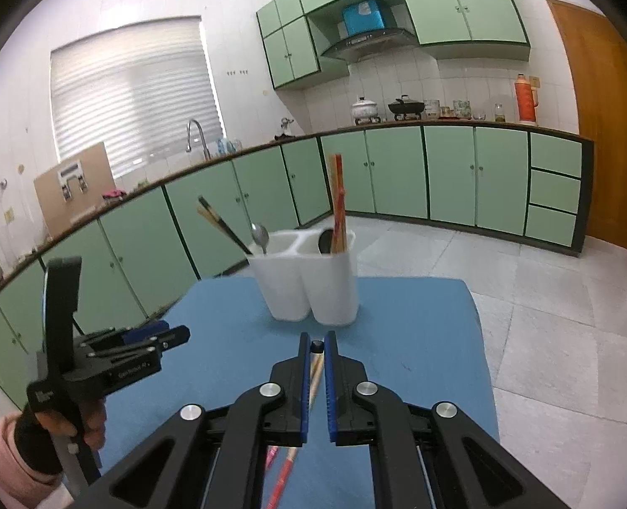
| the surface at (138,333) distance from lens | 213 mm |
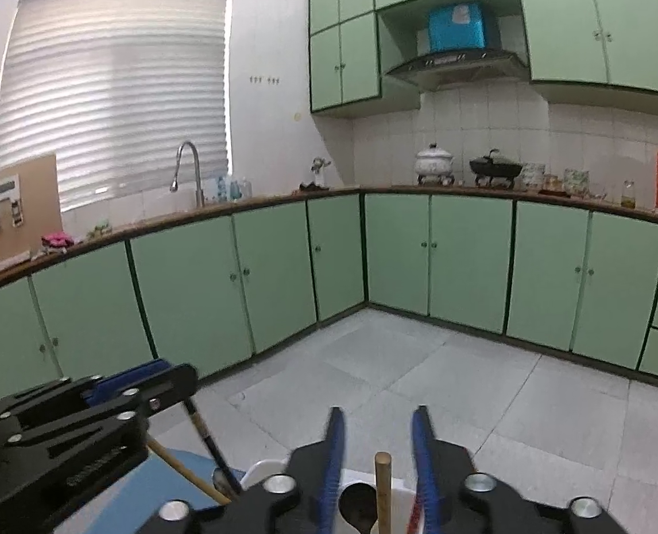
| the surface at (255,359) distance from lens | 1750 mm |
